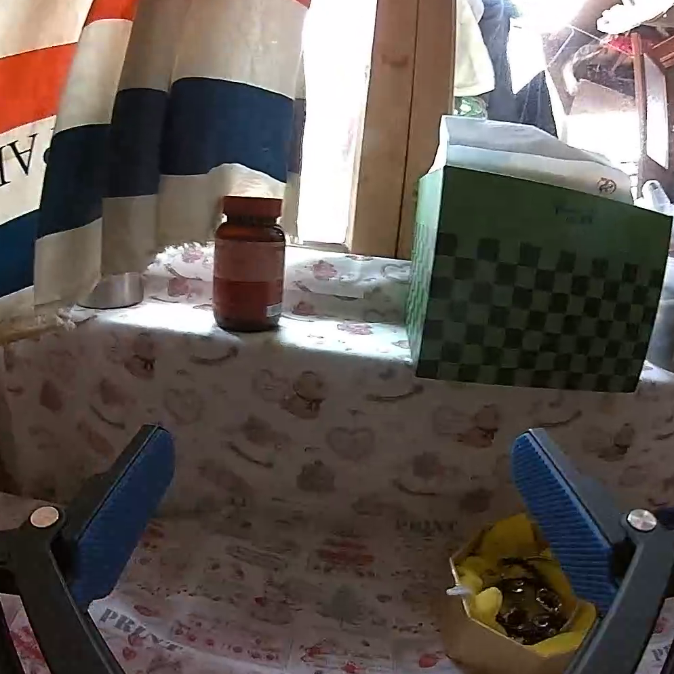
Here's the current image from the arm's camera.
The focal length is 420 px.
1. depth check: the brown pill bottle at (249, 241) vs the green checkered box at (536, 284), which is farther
The brown pill bottle, I'd say.
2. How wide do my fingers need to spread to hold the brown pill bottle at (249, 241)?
Looks like 2.1 inches.
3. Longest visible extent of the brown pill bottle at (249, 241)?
4.0 inches.
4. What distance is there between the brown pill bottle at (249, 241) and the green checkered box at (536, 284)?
roughly 7.9 inches
